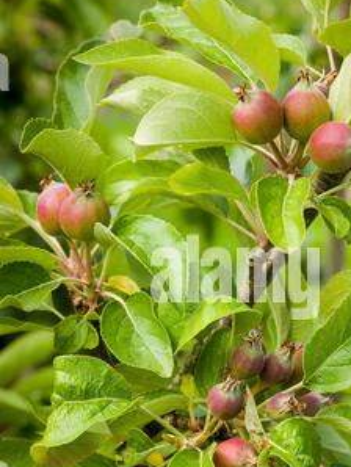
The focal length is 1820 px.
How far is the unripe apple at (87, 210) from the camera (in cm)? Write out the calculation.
Opposite edges: (85, 185), (84, 241)
Real size ≈ 2.5 cm
Size in the image = √((85 - 84)² + (241 - 185)²) = 56 px
Distance = focal length · real size / size in the image = 1820 · 2.5 / 56 = 81.2 cm
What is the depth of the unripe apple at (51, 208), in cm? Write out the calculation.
Opposite edges: (59, 181), (46, 232)
Real size ≈ 2.4 cm
Size in the image = √((59 - 46)² + (232 - 181)²) = 53 px
Distance = focal length · real size / size in the image = 1820 · 2.4 / 53 = 82.4 cm
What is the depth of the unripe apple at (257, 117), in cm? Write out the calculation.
Opposite edges: (257, 88), (257, 145)
Real size ≈ 2.5 cm
Size in the image = 145 - 88 = 57 px
Distance = focal length · real size / size in the image = 1820 · 2.5 / 57 = 79.8 cm
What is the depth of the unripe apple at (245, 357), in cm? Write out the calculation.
Opposite edges: (260, 331), (236, 379)
Real size ≈ 2.3 cm
Size in the image = √((260 - 236)² + (379 - 331)²) = 54 px
Distance = focal length · real size / size in the image = 1820 · 2.3 / 54 = 77.5 cm
